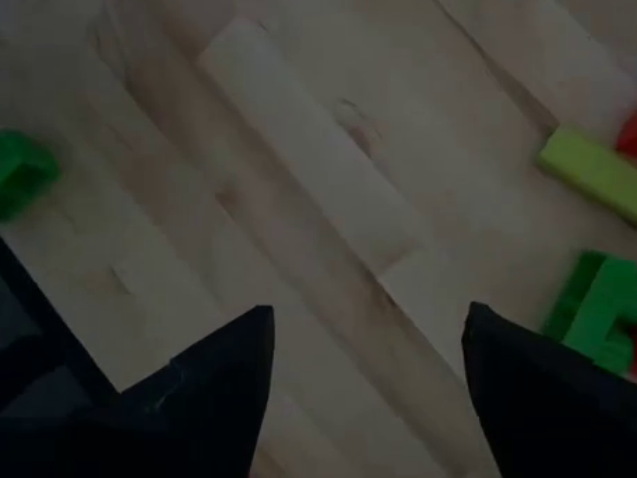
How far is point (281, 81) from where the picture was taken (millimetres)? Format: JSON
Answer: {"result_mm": 293}
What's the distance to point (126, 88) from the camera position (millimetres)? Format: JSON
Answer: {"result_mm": 318}
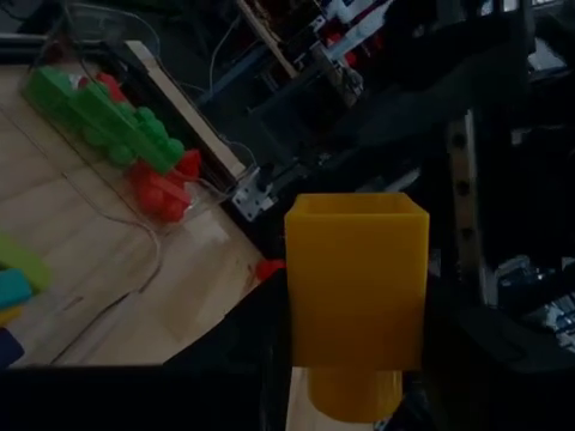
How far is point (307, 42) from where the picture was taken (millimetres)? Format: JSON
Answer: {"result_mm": 2584}
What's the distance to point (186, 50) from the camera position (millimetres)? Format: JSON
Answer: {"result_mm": 2830}
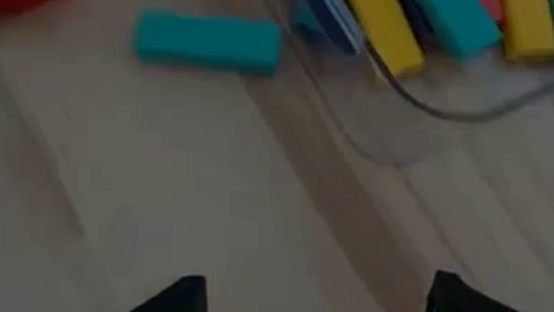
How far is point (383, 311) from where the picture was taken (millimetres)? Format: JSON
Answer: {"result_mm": 288}
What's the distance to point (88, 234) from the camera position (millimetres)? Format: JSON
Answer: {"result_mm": 290}
